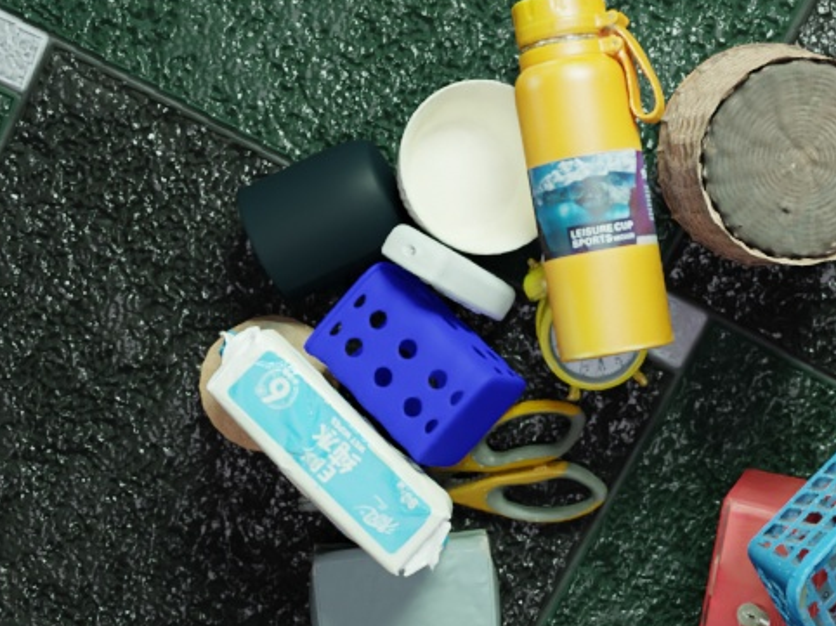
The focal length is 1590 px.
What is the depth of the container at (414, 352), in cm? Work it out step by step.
Opposite edges: (339, 299), (484, 438)
Actual size parallel to the image plane ≈ 13.6 cm
Size in the image = √((484 − 339)² + (438 − 299)²) = 201 px
Distance = focal length × actual size ÷ size in the image = 1590 × 13.6 ÷ 201 = 107.6 cm
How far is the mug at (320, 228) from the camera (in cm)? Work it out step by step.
Opposite edges: (252, 248), (396, 186)
Actual size parallel to the image plane ≈ 10.7 cm
Size in the image = √((396 − 252)² + (248 − 186)²) = 157 px
Distance = focal length × actual size ÷ size in the image = 1590 × 10.7 ÷ 157 = 108.4 cm
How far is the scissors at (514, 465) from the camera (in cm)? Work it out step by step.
Opposite edges: (445, 482), (604, 482)
Actual size parallel to the image plane ≈ 11.3 cm
Size in the image = 604 − 445 = 159 px
Distance = focal length × actual size ÷ size in the image = 1590 × 11.3 ÷ 159 = 113.0 cm
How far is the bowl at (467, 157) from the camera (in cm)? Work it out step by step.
Opposite edges: (472, 79), (472, 256)
Actual size parallel to the image plane ≈ 11.9 cm
Size in the image = 256 − 79 = 177 px
Distance = focal length × actual size ÷ size in the image = 1590 × 11.9 ÷ 177 = 106.9 cm
